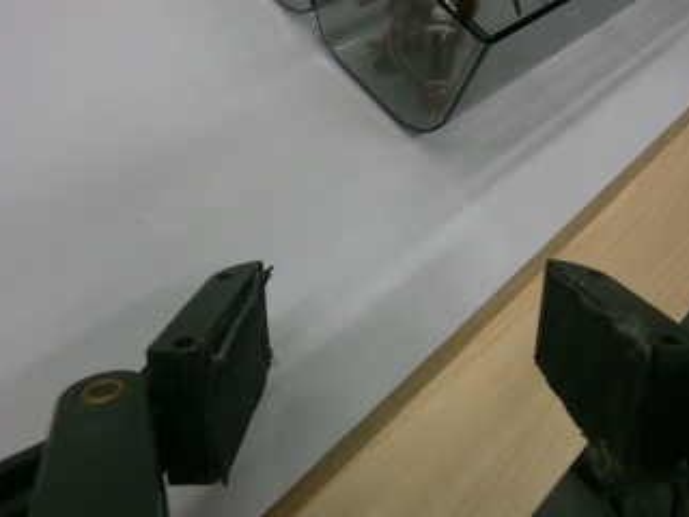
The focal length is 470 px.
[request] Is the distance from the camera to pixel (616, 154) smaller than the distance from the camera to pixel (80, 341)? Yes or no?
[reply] No.
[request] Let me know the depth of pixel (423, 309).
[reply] 13 centimeters.
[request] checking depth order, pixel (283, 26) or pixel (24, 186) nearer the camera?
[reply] Pixel (24, 186).
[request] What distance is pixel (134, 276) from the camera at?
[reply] 12 centimeters.
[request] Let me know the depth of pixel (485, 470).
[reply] 13 centimeters.
